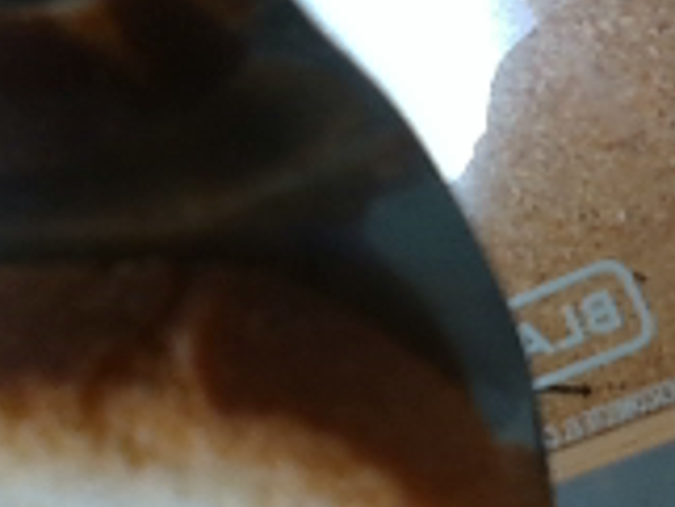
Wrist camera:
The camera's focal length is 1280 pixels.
Prompt: Quick check: how far is the point at (580, 496) from the point at (630, 6) (millimeters)?
Response: 85 mm

Prompt: From the viewpoint of this shot, is the point at (630, 6) under 500 mm away? Reply YES or NO.
Response: YES

Prompt: What is the Euclidean distance between the point at (597, 165) and the point at (517, 270) (millimeters)?
Response: 22 mm

